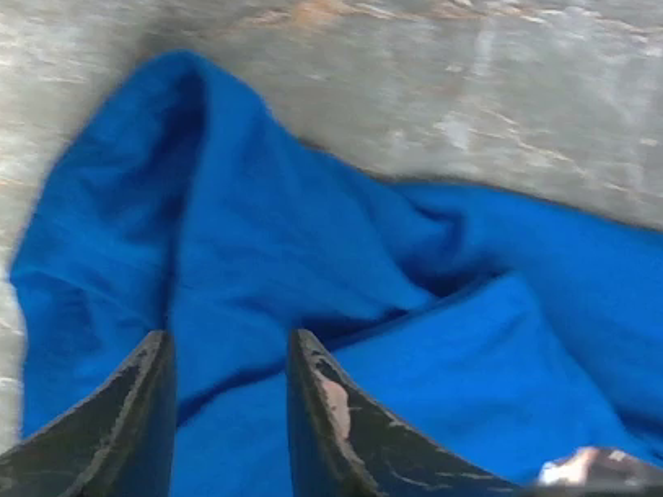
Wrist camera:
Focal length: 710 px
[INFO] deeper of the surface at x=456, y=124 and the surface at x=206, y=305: The surface at x=456, y=124
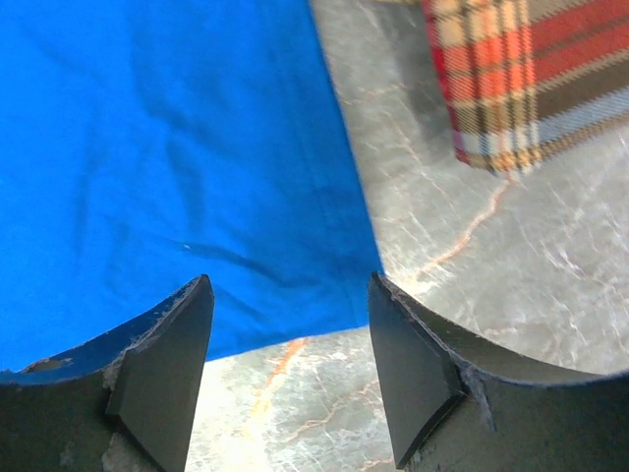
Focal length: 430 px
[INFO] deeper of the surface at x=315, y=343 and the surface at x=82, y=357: The surface at x=315, y=343
